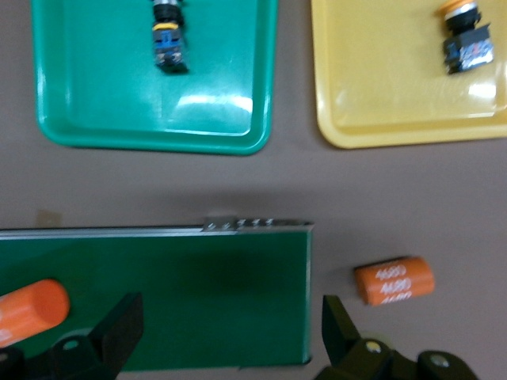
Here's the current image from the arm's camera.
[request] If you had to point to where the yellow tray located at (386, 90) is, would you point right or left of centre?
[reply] Right
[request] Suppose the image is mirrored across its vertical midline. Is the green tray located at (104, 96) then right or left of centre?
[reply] Right
